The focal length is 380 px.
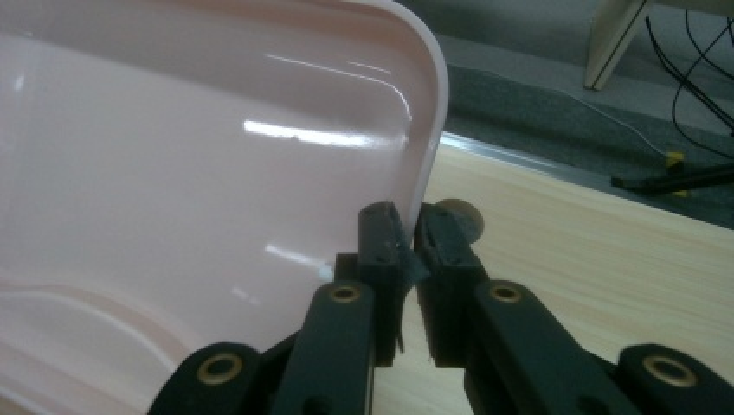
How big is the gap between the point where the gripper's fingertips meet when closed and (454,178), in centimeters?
25.8

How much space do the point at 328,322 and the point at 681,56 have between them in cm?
191.6

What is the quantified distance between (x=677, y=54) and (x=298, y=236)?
185.8 cm

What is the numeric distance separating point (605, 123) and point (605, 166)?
20.1cm

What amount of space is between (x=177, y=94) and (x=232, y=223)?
0.072m

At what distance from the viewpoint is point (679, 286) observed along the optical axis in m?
0.294

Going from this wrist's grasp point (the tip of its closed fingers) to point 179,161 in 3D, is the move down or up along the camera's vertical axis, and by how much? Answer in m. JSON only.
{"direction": "up", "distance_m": 0.030}

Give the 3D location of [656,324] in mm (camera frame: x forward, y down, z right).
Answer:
(277, 87, 216)

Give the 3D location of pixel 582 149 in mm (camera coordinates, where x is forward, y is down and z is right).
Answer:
(1249, -193, 721)

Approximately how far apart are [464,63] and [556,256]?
1.362m

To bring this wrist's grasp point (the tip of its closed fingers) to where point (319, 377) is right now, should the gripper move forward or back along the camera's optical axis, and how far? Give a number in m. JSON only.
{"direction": "back", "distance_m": 0.061}

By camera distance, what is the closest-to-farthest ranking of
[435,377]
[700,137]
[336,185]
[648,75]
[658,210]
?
[336,185] → [435,377] → [658,210] → [700,137] → [648,75]

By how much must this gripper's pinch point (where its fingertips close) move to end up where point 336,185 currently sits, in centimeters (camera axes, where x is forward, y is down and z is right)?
(5.7, -1.6, -2.2)

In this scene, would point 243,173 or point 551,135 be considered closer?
point 243,173

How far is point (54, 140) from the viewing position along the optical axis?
196 millimetres

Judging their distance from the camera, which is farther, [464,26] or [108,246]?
[464,26]

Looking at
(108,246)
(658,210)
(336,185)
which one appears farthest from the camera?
(658,210)

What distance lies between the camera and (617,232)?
1.055ft

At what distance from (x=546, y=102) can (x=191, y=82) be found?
1.435m

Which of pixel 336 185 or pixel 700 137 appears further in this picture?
pixel 700 137

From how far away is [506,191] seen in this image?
0.348 meters

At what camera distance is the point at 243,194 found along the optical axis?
0.182m

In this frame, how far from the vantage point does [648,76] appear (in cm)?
142.7

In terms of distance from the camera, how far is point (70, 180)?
0.196 metres

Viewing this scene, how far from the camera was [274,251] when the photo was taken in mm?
177

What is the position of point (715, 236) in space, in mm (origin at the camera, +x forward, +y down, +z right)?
(318, 25, 297)

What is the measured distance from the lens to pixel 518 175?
1.174 ft
